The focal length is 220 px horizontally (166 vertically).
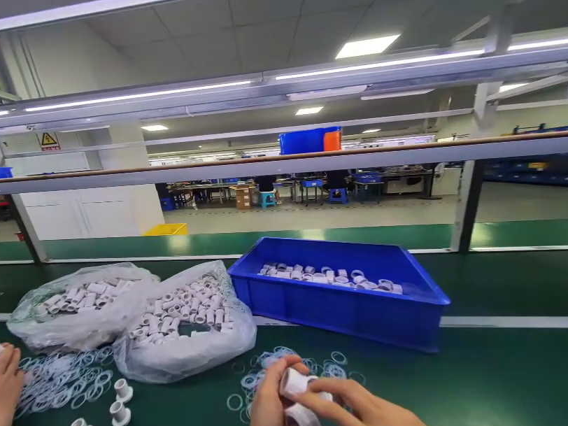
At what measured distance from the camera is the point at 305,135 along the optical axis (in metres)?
0.548

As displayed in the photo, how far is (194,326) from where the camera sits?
1.862ft

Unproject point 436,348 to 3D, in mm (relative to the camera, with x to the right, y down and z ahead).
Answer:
(319, 393, 592)

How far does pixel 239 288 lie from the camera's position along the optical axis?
62.6 cm

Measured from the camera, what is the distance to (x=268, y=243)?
916 millimetres

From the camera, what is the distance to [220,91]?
55.0 centimetres

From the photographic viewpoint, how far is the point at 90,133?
64.11 inches

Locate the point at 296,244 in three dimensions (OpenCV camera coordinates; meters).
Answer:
(0.043, 0.176, 0.983)

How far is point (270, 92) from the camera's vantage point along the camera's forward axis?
57.8 centimetres

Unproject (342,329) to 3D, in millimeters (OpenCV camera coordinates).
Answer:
(136, 387, 615)

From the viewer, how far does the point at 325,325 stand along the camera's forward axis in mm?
619

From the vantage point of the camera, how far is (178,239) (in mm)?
6086
